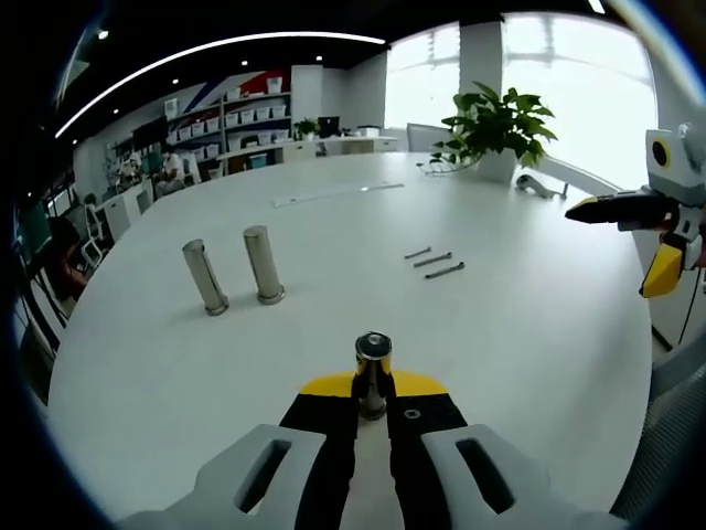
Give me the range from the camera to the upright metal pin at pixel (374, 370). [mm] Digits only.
86
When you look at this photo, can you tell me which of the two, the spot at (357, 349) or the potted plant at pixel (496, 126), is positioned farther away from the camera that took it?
potted plant at pixel (496, 126)
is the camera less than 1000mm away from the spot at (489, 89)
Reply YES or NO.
YES
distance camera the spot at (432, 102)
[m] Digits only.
2.607
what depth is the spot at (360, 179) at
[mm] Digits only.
547
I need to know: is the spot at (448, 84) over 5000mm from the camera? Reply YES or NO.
NO
